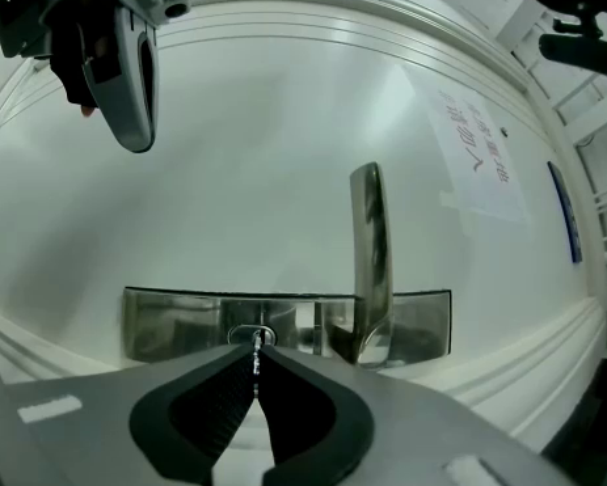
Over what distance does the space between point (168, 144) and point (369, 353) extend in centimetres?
27.5

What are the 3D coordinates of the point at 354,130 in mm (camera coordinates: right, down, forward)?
(66, -136, 224)

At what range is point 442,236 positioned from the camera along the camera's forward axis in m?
0.214

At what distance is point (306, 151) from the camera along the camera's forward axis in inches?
8.10

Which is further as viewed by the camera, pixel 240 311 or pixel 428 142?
pixel 428 142

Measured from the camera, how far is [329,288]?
0.585 feet

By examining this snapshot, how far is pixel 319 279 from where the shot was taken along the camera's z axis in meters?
0.179

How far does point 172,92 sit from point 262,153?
0.179 meters

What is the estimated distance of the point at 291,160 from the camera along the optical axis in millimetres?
200

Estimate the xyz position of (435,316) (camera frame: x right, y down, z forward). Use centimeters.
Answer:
(14.3, 7.5, 18.9)

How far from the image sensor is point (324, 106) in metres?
0.226

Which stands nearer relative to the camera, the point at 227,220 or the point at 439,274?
the point at 227,220

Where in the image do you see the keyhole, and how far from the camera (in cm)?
[249, 338], 14.7 cm

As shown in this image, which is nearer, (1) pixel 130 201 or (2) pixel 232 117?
(1) pixel 130 201

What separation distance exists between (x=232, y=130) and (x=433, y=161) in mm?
256

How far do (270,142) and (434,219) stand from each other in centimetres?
20.6

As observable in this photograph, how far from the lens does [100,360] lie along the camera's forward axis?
4.58 inches

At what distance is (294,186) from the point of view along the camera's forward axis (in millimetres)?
194
